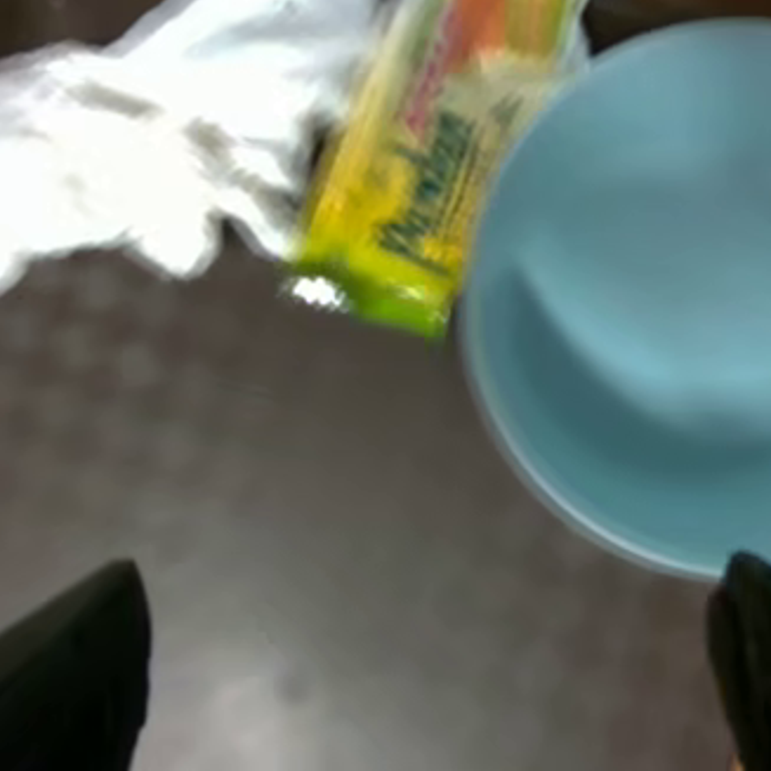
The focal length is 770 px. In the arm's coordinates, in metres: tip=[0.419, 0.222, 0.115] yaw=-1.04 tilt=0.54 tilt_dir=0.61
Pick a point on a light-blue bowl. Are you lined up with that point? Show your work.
Light-blue bowl: at (746, 300)
Going straight down, the gripper lands at: (437, 514)
Offset right in the picture ≈ 0.083 m
Offset up in the picture ≈ 0.058 m
Picture right, in the arm's axes = (cos(yaw), sin(yaw)) = (cos(-1.04), sin(-1.04)) = (0.506, -0.862)
Picture up, in the arm's axes = (-sin(yaw), cos(yaw)) = (0.862, 0.506)
Move = offset right * picture right + offset up * picture up = 0.083 * (0.506, -0.862) + 0.058 * (0.862, 0.506) = (0.092, -0.042) m
New position = tip + move = (0.419, 0.222) + (0.092, -0.042) = (0.511, 0.180) m
Distance to move = sqrt(0.092^2 + (-0.042)^2) = 0.101 m
Lined up (within 0.02 m)? 0.101 >= 0.02, so no
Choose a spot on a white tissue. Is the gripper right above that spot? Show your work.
White tissue: at (119, 145)
Going straight down, the gripper lands at: (437, 514)
Offset right in the picture ≈ -0.081 m
Offset up in the picture ≈ 0.095 m
Picture right, in the arm's axes = (cos(yaw), sin(yaw)) = (cos(-1.04), sin(-1.04)) = (0.506, -0.862)
Picture up, in the arm's axes = (-sin(yaw), cos(yaw)) = (0.862, 0.506)
Move = offset right * picture right + offset up * picture up = -0.081 * (0.506, -0.862) + 0.095 * (0.862, 0.506) = (0.041, 0.118) m
New position = tip + move = (0.419, 0.222) + (0.041, 0.118) = (0.460, 0.340) m
Distance to move = sqrt(0.041^2 + 0.118^2) = 0.125 m
Lined up (within 0.02 m)? 0.125 >= 0.02, so no
